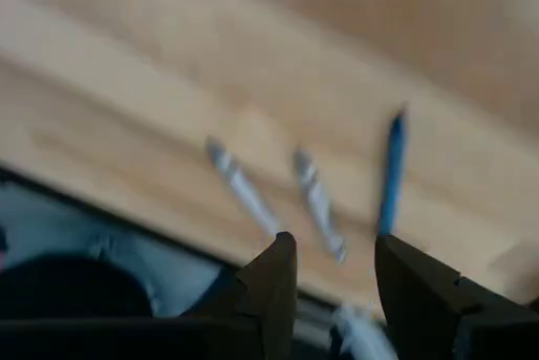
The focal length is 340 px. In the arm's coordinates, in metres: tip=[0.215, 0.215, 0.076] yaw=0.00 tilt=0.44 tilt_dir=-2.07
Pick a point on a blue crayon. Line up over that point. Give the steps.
Blue crayon: at (399, 130)
Spot straight below the gripper: (367, 117)
Gap right in the image: about 0.016 m
Gap up in the image: about -0.006 m
Image right, in the arm's axes = (cos(yaw), sin(yaw)) = (cos(0.00), sin(0.00)) = (1.000, 0.000)
Image up, in the arm's axes = (-sin(yaw), cos(yaw)) = (0.000, 1.000)
Move = gap right * image right + gap up * image up = 0.016 * (1.000, 0.000) + (-0.006) * (0.000, 1.000) = (0.016, -0.006) m
Goal = tip + move = (0.215, 0.215) + (0.016, -0.006) = (0.231, 0.209) m
Distance to move = sqrt(0.016^2 + (-0.006)^2) = 0.017 m
Lined up to begin with (within 0.02 m)? 0.017 < 0.02, so yes
